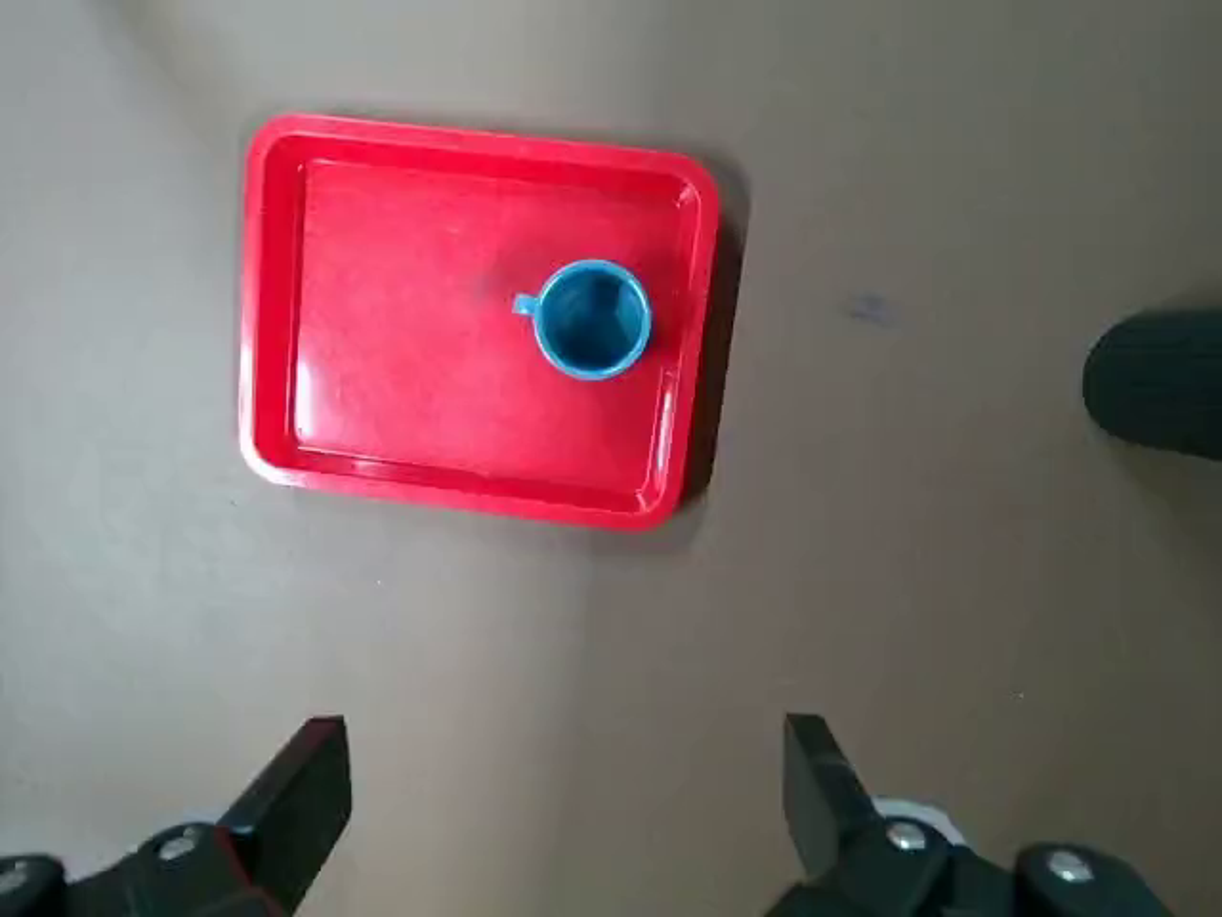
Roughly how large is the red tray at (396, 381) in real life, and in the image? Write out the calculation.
True size: about 33.2 cm
Edges: (242, 295), (700, 346)
Size in the image = sqrt((700 - 242)^2 + (346 - 295)^2) = 461 px
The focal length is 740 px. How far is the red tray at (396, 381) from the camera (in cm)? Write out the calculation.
Depth = focal length * true size / size in the image = 740 * 33.2 / 461 = 53.3 cm
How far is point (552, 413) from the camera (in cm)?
56.2
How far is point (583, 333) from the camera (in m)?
0.545
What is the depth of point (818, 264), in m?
0.531
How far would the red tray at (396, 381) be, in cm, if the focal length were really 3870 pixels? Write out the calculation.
Depth = focal length * true size / size in the image = 3870 * 33.2 / 461 = 278.7 cm
